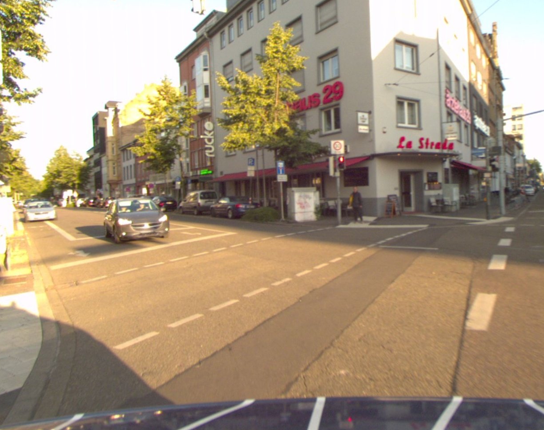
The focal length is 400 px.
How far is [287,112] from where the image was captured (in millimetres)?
22219

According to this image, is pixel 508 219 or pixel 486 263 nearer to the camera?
pixel 486 263

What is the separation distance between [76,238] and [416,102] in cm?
1791

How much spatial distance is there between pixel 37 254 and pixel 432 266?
39.6 ft

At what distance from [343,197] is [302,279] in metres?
15.3

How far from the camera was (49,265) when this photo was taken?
11254 mm

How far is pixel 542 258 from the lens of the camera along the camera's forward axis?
747 centimetres

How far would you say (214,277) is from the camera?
8364 millimetres

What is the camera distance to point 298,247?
37.3 feet

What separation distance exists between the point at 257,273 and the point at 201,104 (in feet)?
108

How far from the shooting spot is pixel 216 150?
122ft

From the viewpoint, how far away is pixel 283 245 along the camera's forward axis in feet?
39.4

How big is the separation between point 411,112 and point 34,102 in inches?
696

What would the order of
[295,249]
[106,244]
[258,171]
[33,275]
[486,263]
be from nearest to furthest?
[486,263] < [33,275] < [295,249] < [106,244] < [258,171]

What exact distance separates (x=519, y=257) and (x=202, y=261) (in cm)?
714

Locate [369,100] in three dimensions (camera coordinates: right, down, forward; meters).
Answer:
(5.08, -5.87, 19.96)

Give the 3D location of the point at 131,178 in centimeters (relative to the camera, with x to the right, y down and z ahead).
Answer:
(-2184, -603, 6755)

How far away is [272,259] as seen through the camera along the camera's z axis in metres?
9.87

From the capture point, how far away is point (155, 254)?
11.8 m

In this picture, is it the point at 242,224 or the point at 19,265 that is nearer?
the point at 19,265

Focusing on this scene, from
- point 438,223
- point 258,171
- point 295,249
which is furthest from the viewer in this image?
point 258,171

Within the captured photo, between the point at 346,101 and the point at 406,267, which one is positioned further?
the point at 346,101

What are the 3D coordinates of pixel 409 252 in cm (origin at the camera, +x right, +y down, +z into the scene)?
(321, 85, 903)
